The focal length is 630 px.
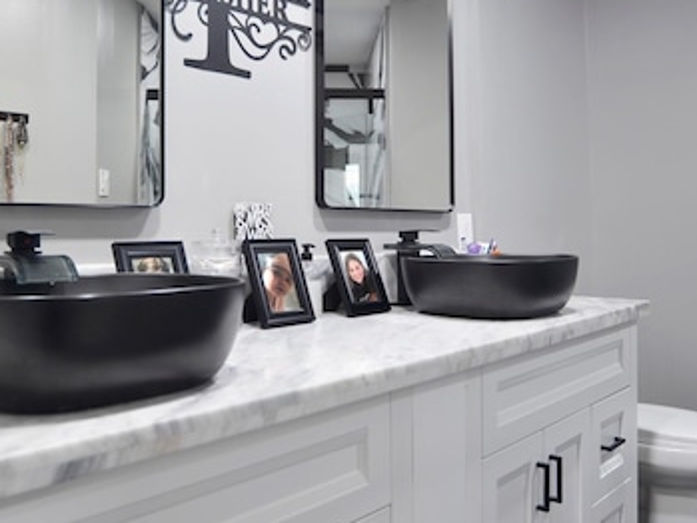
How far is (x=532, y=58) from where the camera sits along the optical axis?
8.31ft

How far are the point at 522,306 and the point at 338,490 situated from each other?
0.74m

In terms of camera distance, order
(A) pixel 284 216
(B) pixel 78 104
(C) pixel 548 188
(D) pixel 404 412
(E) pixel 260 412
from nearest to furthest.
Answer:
(E) pixel 260 412 → (D) pixel 404 412 → (B) pixel 78 104 → (A) pixel 284 216 → (C) pixel 548 188

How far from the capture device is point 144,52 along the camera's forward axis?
1331mm

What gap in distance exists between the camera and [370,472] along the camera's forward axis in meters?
1.00

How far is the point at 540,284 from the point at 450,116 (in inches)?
32.2

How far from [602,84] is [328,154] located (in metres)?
1.76

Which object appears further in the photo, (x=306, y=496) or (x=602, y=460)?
(x=602, y=460)

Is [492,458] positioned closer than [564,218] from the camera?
Yes

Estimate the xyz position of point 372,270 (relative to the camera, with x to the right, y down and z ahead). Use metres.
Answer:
(0.06, 0.02, 1.71)

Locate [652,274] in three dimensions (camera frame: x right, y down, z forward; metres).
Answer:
(1.32, 0.05, 2.75)

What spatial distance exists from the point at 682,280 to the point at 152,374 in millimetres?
2499

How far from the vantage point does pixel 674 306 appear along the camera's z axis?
2.69 meters

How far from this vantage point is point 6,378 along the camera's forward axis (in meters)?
0.72

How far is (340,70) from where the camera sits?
177 cm

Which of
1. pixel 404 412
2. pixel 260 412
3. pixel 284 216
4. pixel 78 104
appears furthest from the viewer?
pixel 284 216

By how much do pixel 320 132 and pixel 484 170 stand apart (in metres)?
0.75

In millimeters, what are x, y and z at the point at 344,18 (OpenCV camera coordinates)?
(-12, -701, 1765)

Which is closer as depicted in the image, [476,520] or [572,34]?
[476,520]

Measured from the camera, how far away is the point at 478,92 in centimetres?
220

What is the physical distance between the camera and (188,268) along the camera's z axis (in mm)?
1387

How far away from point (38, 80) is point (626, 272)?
98.4 inches

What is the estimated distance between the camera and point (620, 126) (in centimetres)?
283
